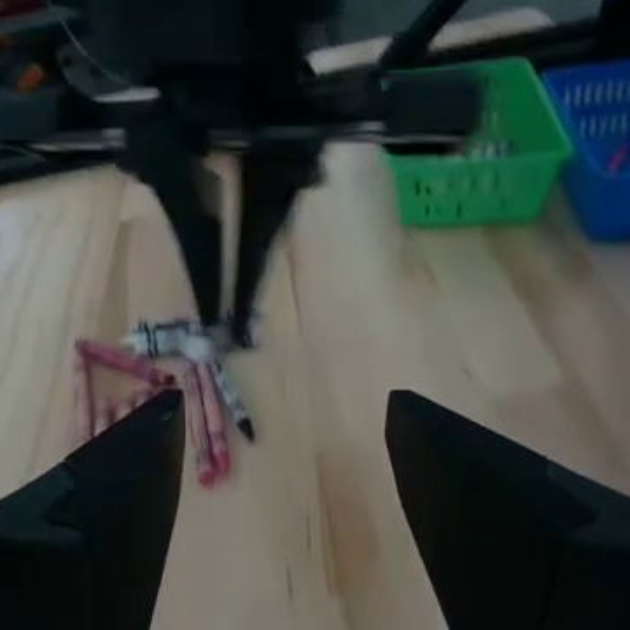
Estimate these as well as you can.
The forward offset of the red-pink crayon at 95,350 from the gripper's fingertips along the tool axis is 245 millimetres.
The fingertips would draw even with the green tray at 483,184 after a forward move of 279 millimetres.
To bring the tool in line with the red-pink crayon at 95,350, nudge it left.
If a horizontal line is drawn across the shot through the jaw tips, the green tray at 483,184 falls above it.
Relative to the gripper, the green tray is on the right.
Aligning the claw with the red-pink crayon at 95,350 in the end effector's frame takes 109 millimetres left and 90 millimetres down.
